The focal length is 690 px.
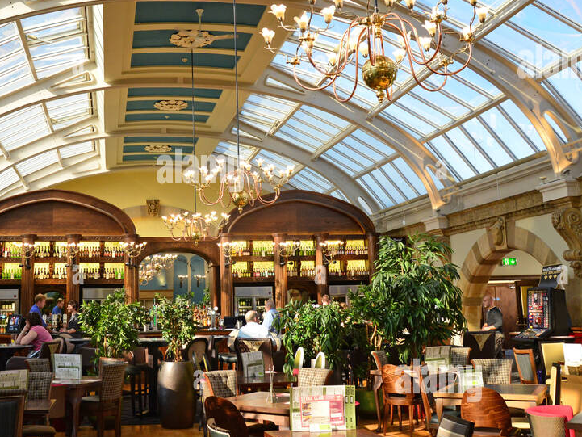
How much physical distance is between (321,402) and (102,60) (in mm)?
9640

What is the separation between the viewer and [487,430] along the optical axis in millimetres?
5710

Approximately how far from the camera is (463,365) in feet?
27.5

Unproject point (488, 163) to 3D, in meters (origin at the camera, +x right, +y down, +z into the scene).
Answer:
(3.89, -1.10, 14.40)

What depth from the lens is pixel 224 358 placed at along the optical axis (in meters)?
9.64

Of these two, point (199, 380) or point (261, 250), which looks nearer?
point (199, 380)

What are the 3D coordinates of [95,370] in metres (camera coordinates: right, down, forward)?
(-2.58, 2.01, 8.91)

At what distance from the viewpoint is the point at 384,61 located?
5128mm

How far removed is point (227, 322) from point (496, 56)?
7.18 m

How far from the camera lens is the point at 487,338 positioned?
12.2 meters

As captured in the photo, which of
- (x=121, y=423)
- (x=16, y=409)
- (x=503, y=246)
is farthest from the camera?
(x=503, y=246)

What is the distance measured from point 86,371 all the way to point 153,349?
148 centimetres

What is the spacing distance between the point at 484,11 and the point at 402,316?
4430mm

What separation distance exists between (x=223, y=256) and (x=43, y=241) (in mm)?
4535

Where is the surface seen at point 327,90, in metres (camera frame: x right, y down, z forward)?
(0.72, -2.62, 14.37)

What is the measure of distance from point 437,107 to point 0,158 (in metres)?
10.8

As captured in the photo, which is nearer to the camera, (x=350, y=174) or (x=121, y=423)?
(x=121, y=423)

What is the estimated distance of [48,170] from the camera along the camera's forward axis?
19395 mm

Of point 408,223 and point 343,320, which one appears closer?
point 343,320

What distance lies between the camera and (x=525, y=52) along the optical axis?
11260 mm

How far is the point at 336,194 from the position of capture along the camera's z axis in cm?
2094

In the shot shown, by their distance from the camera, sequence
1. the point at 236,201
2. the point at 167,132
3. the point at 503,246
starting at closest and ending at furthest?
the point at 236,201 < the point at 503,246 < the point at 167,132

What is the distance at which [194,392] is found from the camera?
353 inches
